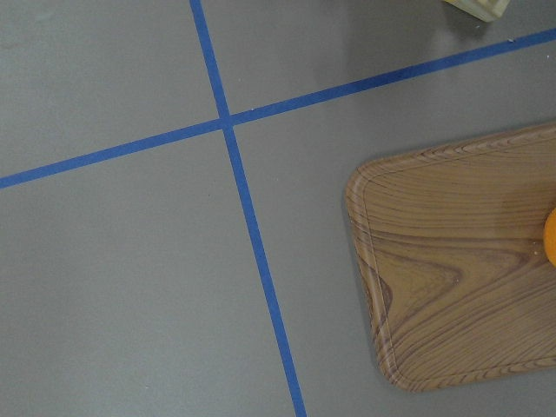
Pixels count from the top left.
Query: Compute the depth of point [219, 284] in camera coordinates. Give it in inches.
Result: 15.1 inches, roughly.
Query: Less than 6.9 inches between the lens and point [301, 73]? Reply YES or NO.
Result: NO
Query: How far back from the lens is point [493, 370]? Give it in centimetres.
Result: Its depth is about 36.1 centimetres.
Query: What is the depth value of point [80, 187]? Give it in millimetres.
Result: 386 millimetres from the camera.
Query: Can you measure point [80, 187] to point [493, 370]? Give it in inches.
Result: Just about 16.5 inches.
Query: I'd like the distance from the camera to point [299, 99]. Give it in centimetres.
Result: 36.9 centimetres, roughly.
